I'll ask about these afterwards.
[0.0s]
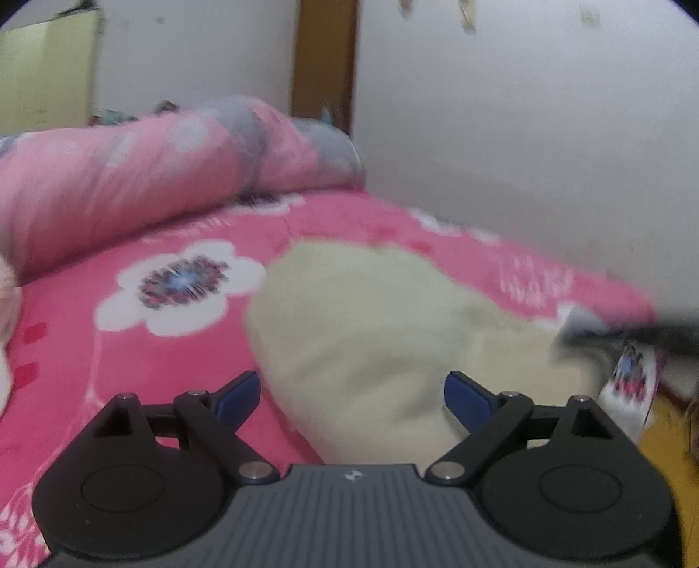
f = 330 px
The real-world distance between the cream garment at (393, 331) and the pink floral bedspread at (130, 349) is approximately 26.5 cm.
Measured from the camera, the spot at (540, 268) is 51.2 cm away.
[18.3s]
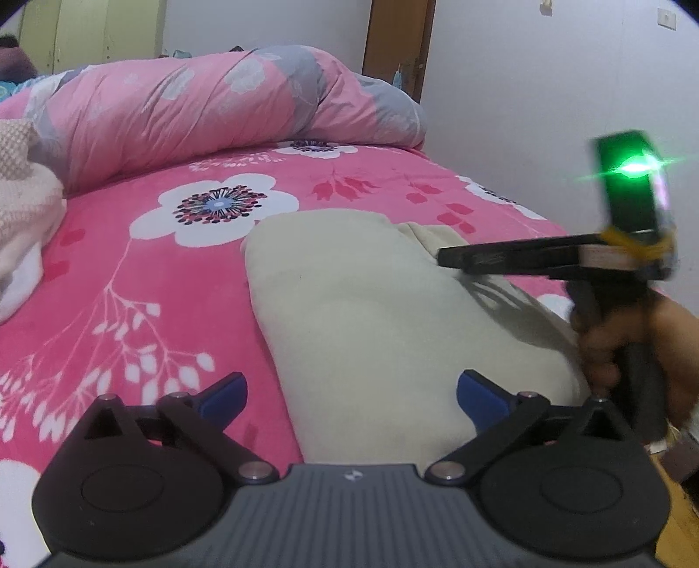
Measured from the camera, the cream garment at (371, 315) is 17.1 cm away.
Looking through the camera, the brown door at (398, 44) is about 161.0 cm away.
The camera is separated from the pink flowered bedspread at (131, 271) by 27.3 cm.
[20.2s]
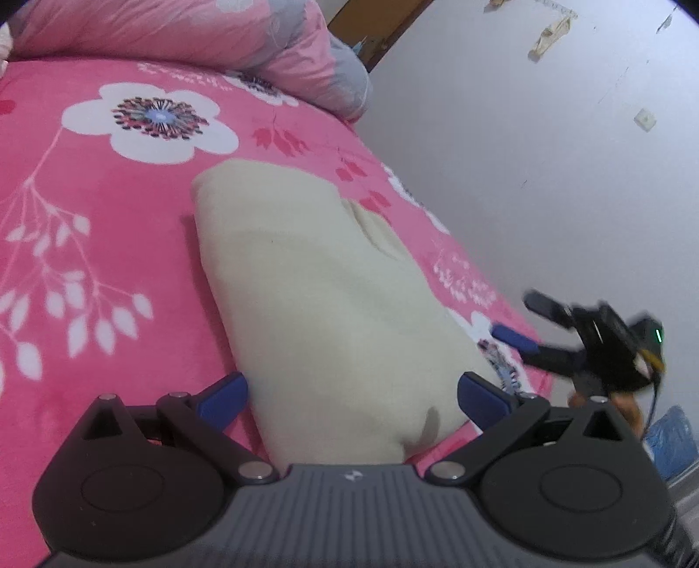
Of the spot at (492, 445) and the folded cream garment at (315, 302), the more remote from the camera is the folded cream garment at (315, 302).
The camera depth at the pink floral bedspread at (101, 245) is 15.7 cm.
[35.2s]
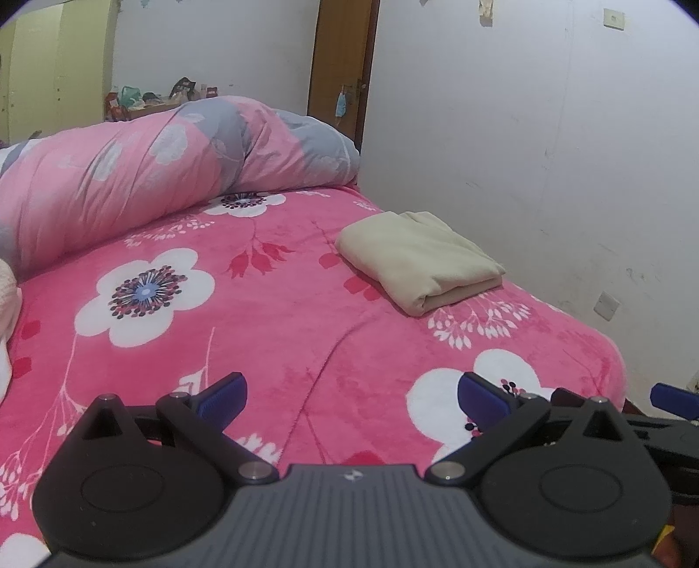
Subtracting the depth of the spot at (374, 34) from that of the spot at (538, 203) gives -40.3 cm.
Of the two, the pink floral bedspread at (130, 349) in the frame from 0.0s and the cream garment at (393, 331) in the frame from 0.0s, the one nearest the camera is the cream garment.
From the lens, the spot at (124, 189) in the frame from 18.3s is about 44.6 cm away.
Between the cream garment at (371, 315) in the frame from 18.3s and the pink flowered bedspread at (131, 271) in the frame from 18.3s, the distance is 25.8 cm.
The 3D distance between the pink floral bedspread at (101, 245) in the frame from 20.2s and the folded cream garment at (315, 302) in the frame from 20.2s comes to 14.5 cm.
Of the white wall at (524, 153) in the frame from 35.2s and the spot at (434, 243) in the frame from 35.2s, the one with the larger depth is the white wall at (524, 153) in the frame from 35.2s.
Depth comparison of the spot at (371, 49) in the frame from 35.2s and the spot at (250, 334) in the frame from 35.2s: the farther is the spot at (371, 49) in the frame from 35.2s.
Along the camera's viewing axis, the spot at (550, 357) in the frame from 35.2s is 39.3 cm out.
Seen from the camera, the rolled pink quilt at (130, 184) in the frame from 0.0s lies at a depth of 46.1 cm.
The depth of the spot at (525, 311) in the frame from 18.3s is 18.8 cm.
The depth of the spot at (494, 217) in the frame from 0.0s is 133.6 cm.
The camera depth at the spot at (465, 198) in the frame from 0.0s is 142.6 cm.
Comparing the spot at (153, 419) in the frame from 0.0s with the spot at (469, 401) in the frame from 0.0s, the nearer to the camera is the spot at (153, 419) in the frame from 0.0s.
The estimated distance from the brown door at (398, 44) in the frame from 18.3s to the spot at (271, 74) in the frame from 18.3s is 166.0 cm.
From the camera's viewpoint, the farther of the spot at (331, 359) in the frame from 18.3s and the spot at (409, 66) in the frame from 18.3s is the spot at (409, 66) in the frame from 18.3s.
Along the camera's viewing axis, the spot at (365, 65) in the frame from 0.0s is 166.0 cm out.
